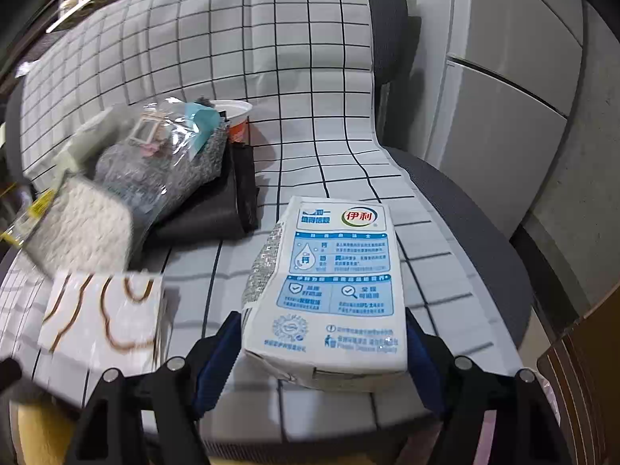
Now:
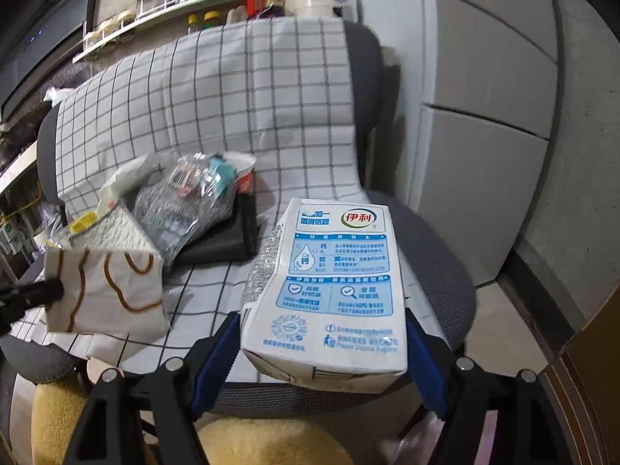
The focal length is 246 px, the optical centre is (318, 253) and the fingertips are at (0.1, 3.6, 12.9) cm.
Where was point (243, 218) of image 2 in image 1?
[237, 179]
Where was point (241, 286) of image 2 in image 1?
[239, 280]
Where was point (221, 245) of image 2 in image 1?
[206, 219]
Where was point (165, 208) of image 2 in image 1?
[125, 175]
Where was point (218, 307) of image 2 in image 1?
[209, 300]
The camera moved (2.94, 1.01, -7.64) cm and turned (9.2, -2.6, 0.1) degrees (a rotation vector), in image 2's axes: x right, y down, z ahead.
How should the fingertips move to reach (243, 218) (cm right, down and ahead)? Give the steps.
In image 1: (237, 179)
Lens distortion: small
Corrected for the turn = (237, 179) rotated by (-9.2, 2.6, -0.1) degrees = (252, 221)
Disparity in x = 252 - 243 = 9 px, too small to triangulate
Depth: about 27.4 cm
Right of the camera: about -8.6 cm
Down from the camera: about -4.1 cm
From the fingertips = (right, down, depth) - fingertips = (-8.6, -4.1, 27.4) - (0.1, 3.6, 12.9) = (-8.7, -7.7, 14.5) cm
Would the fingertips close on that exact spot? no
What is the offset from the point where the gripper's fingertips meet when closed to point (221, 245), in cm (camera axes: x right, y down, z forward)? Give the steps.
In image 1: (206, 219)
Lens distortion: too large to triangulate
Depth: about 25.2 cm
Right of the camera: about -10.4 cm
Down from the camera: about -0.9 cm
From the fingertips = (right, down, depth) - fingertips = (-10.4, -0.9, 25.2) - (0.1, 3.6, 12.9) = (-10.5, -4.5, 12.3) cm
Would the fingertips close on that exact spot? no
